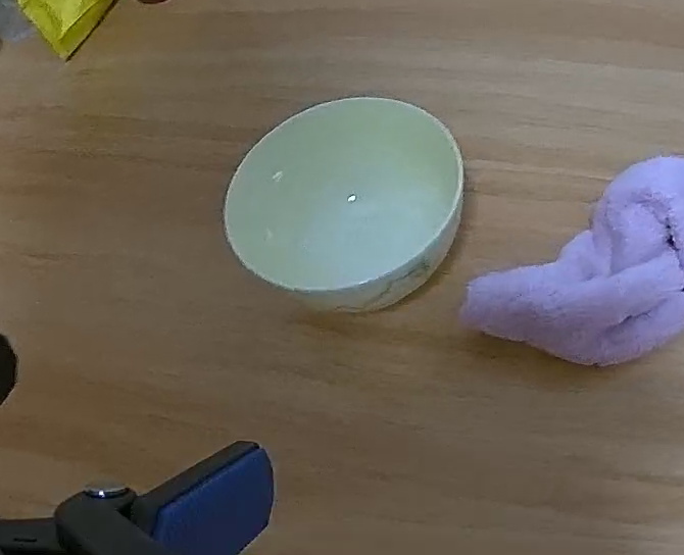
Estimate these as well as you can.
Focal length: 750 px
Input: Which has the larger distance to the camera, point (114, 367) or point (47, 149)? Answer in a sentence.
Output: Point (47, 149), it's more distant.
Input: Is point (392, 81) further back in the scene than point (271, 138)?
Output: Yep.
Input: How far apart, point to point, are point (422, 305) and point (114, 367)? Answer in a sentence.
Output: They're about 7.0 in apart.
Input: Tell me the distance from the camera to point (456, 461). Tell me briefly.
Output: Somewhere near 13.3 in.
